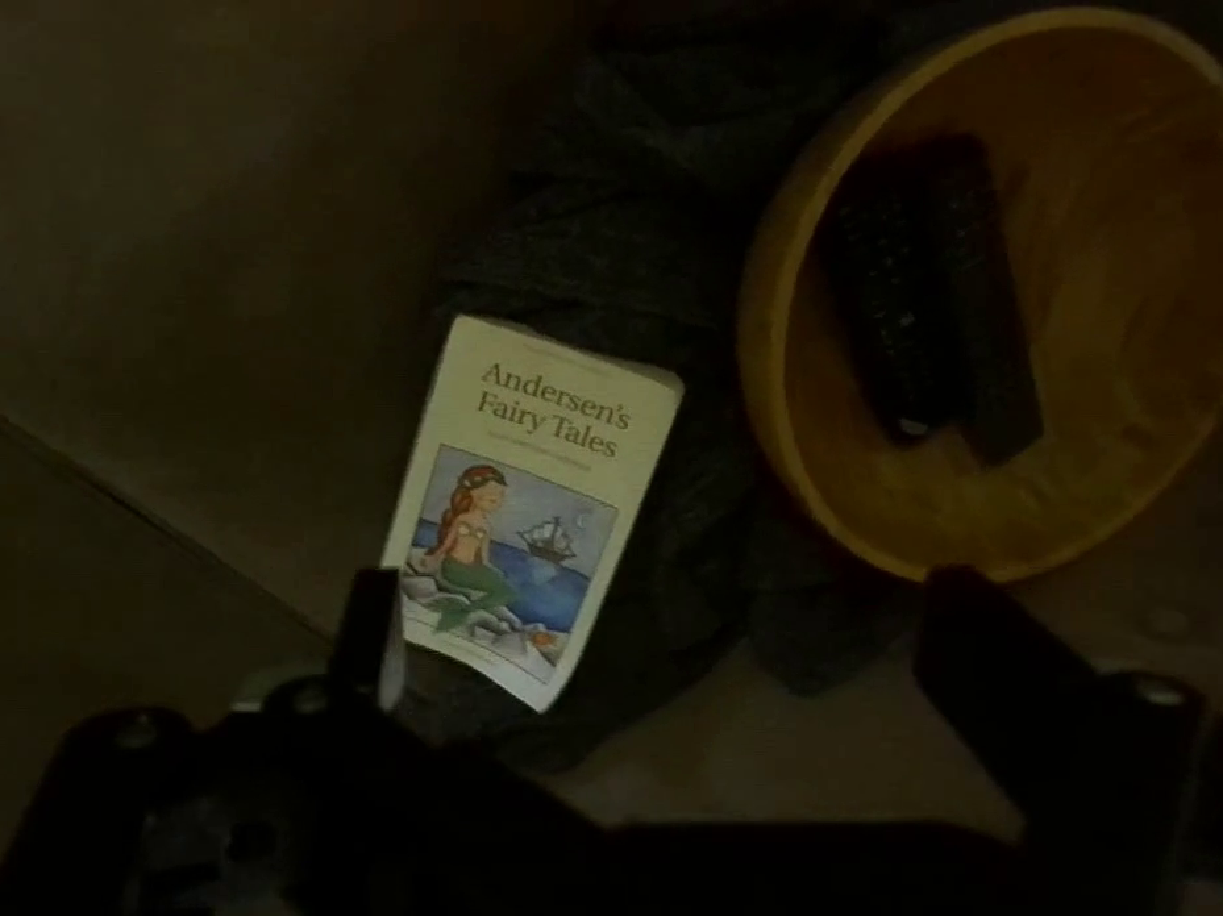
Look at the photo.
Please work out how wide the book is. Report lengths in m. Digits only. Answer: 0.126
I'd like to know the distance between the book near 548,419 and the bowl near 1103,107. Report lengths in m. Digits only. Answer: 0.322
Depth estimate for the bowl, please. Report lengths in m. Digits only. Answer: 0.491
